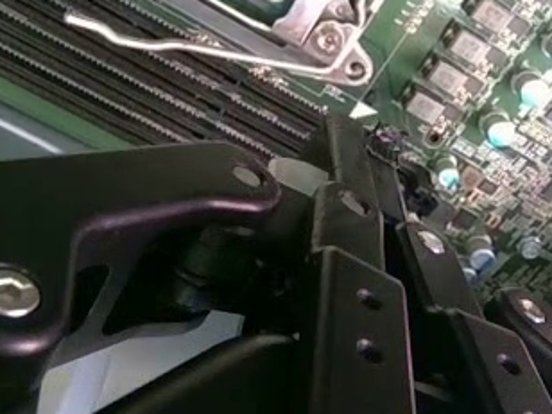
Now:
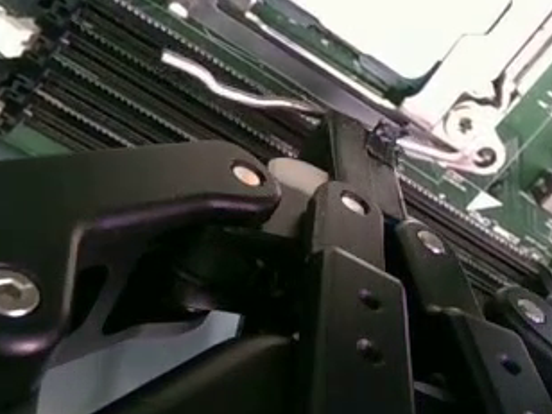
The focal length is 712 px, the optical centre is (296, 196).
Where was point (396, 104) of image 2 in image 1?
[270, 26]
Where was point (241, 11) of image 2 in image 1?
out of view
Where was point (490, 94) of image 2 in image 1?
[349, 13]
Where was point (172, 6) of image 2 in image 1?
out of view
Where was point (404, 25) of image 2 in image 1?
out of view
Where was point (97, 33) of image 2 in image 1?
out of view
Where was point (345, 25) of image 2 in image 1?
out of view
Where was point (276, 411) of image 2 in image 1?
on the gripper
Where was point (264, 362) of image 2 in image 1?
on the gripper
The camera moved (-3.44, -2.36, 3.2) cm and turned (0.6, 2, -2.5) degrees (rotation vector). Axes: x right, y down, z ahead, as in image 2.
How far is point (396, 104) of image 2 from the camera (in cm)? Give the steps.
Match in image 1: (270, 26)
Lens distortion: small
Corrected for the turn = (270, 26) rotated by (-0.6, -2, 2.5) degrees = (252, 32)
Parallax in x = 252 - 396 = -144 px
Pixels from centre = 252 - 296 = -44 px
Depth = (focal length · move right - pixels from centre · move ahead) / parallax = (712 · (-3.44) - (-44) · 3.2) / (-144) = (-2449.28 - (-140.8)) / (-144) = -2308.48 / (-144) = 16.0 cm
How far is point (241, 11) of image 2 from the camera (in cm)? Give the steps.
Match in image 1: out of view, so can't triangulate
Estimated depth ≈ 15.1 cm
